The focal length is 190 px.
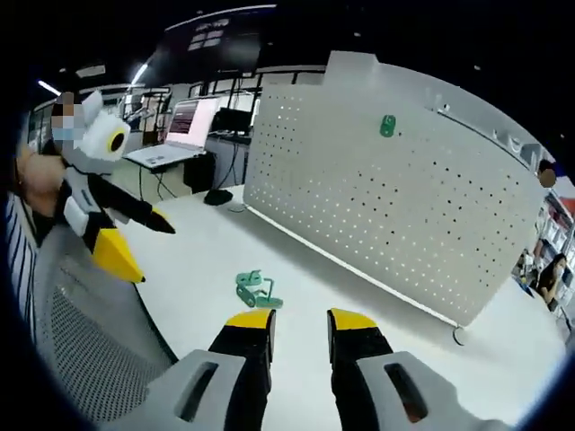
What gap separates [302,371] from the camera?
0.626 ft

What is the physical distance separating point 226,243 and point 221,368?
376mm

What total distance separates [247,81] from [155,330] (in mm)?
5547

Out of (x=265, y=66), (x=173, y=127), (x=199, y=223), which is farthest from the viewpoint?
(x=265, y=66)

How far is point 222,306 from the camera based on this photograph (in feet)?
0.838

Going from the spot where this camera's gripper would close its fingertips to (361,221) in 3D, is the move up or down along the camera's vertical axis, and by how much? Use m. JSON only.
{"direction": "up", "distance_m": 0.053}

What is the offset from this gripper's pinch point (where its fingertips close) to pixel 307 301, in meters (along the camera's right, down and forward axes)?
(0.004, 0.085, 0.183)

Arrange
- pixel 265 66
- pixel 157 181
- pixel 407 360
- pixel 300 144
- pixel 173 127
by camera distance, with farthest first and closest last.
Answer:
pixel 265 66, pixel 157 181, pixel 173 127, pixel 300 144, pixel 407 360

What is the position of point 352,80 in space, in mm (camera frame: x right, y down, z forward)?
(819, -2134, 2234)

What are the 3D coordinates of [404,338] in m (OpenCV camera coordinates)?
(0.191, 0.214, 0.255)

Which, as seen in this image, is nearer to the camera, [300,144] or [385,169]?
[385,169]

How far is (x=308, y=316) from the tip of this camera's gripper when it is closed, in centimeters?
18.3

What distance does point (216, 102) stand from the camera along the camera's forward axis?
596mm

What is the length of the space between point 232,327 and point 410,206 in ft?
1.113

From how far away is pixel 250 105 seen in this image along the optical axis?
4108 millimetres

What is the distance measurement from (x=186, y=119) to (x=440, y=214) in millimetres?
959

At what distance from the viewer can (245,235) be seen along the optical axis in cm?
44.4

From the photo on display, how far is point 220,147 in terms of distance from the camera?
2.381 meters

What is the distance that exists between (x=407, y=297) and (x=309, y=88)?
519mm

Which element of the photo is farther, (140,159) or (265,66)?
(265,66)

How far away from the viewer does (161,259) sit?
11.52 inches

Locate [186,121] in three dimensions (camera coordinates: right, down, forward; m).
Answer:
(-0.502, -0.442, 0.657)

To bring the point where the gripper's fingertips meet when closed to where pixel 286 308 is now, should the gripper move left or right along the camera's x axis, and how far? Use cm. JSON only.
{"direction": "left", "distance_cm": 3.2}

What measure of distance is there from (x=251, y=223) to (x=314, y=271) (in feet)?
0.729

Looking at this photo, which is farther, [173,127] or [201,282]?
[173,127]

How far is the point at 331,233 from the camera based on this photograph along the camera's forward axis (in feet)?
1.379

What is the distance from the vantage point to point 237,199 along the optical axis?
611 millimetres
